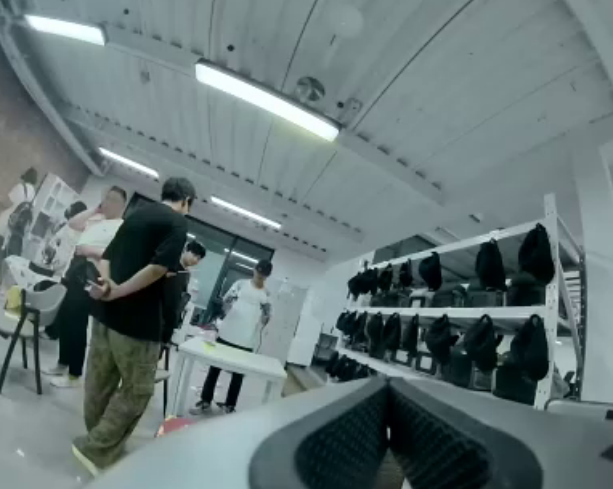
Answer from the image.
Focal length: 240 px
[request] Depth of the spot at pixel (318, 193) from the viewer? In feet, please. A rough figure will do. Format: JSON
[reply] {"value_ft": 11}
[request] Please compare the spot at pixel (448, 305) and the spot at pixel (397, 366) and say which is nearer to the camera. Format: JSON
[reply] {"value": "spot at pixel (448, 305)"}
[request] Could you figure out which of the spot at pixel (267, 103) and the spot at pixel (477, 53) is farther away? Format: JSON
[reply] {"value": "spot at pixel (267, 103)"}
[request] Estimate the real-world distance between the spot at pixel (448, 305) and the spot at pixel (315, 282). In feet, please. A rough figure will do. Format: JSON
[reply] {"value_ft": 14}
